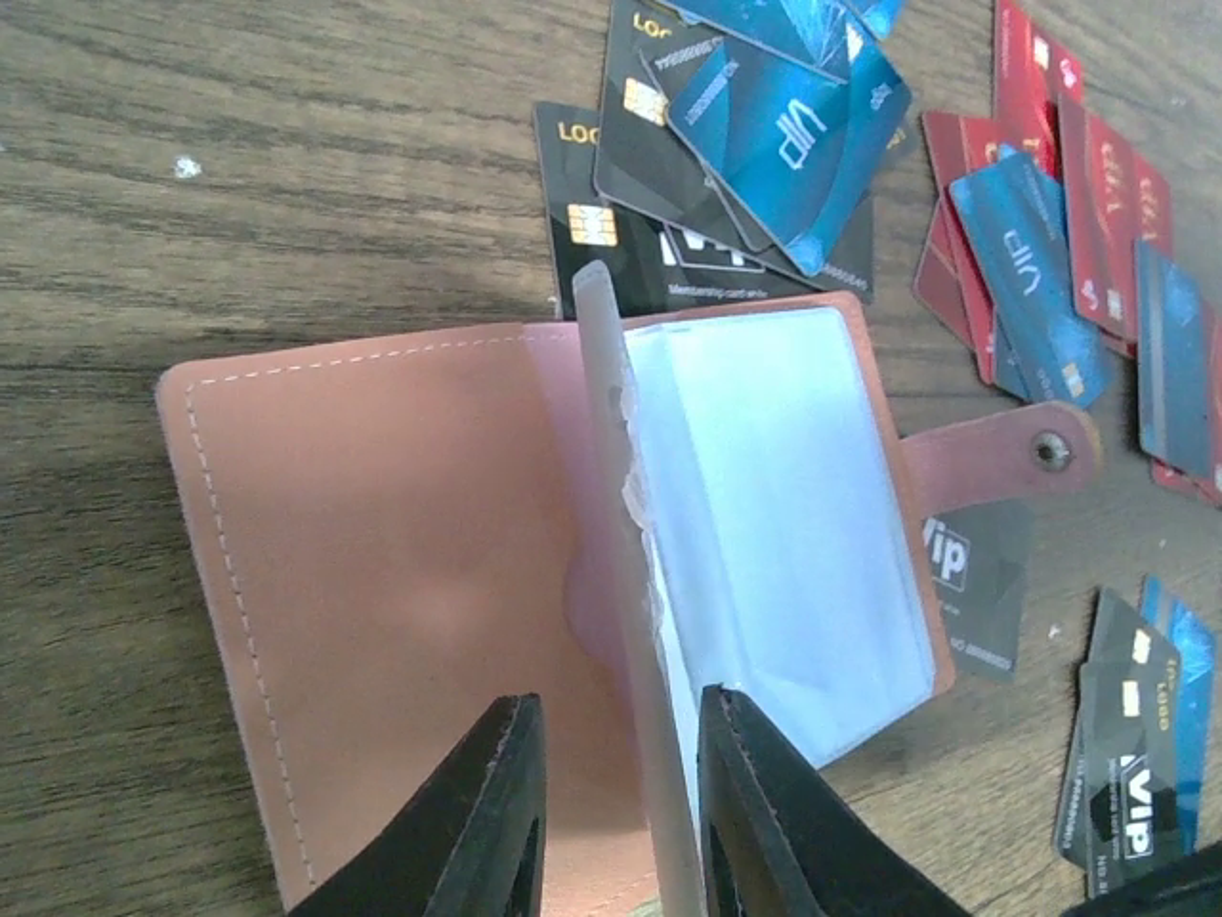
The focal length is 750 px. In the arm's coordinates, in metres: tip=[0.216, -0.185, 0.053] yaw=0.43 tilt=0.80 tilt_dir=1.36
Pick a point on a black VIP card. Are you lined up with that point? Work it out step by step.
Black VIP card: at (978, 545)
Going straight down, the gripper lands at: (491, 700)
Offset right in the picture ~ 0.145 m
Offset up in the picture ~ 0.031 m
Picture right, in the arm's axes = (cos(yaw), sin(yaw)) = (cos(0.43), sin(0.43)) = (0.909, 0.417)
Picture up, in the arm's axes = (-sin(yaw), cos(yaw)) = (-0.417, 0.909)
Move = offset right * picture right + offset up * picture up = 0.145 * (0.909, 0.417) + 0.031 * (-0.417, 0.909) = (0.119, 0.089) m
Target = tip + move = (0.216, -0.185) + (0.119, 0.089) = (0.335, -0.096) m
Distance to move = sqrt(0.119**2 + 0.089**2) = 0.149 m
Lined up (within 0.02 m)? 0.149 >= 0.02, so no
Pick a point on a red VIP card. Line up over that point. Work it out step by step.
Red VIP card: at (1037, 71)
Going straight down, the gripper lands at: (491, 700)
Offset right in the picture ~ 0.202 m
Offset up in the picture ~ 0.202 m
Picture right, in the arm's axes = (cos(yaw), sin(yaw)) = (cos(0.43), sin(0.43)) = (0.909, 0.417)
Picture up, in the arm's axes = (-sin(yaw), cos(yaw)) = (-0.417, 0.909)
Move = offset right * picture right + offset up * picture up = 0.202 * (0.909, 0.417) + 0.202 * (-0.417, 0.909) = (0.099, 0.268) m
Target = tip + move = (0.216, -0.185) + (0.099, 0.268) = (0.315, 0.083) m
Distance to move = sqrt(0.099**2 + 0.268**2) = 0.286 m
Lined up before the move (within 0.02 m)? 0.286 >= 0.02, so no
